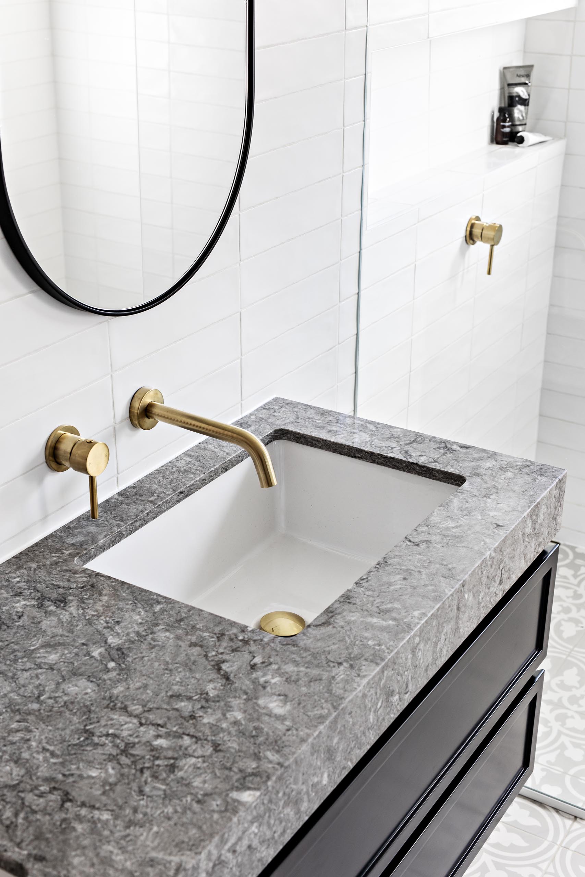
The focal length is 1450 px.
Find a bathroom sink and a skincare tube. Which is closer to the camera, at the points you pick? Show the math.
Bathroom sink: pixel (276, 535), depth ≈ 205.0 cm
Skincare tube: pixel (518, 95), depth ≈ 229.1 cm
Comparison: 205.0 < 229.1
Answer: bathroom sink
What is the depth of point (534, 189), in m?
2.319
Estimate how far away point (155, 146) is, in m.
1.748
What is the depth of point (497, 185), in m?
2.289
